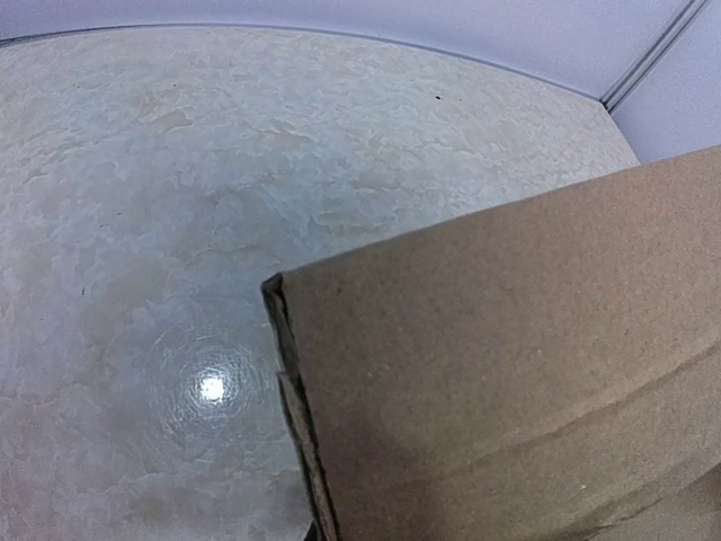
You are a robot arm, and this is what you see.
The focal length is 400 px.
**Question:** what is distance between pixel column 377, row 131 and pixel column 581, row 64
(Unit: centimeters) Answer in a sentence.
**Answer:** The straight-line distance between pixel column 377, row 131 and pixel column 581, row 64 is 53.2 cm.

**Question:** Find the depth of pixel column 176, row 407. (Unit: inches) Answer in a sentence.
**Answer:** From the lens, pixel column 176, row 407 is about 9.4 in away.

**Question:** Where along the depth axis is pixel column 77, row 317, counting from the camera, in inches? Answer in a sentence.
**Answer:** Along the camera's viewing axis, pixel column 77, row 317 is 9.5 in out.

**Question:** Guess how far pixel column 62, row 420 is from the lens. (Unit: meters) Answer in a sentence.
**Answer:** Relative to the camera, pixel column 62, row 420 sits at a depth of 0.207 m.

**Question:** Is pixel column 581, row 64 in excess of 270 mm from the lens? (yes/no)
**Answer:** Yes

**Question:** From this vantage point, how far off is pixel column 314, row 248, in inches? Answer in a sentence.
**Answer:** In this image, the depth of pixel column 314, row 248 is roughly 12.8 in.

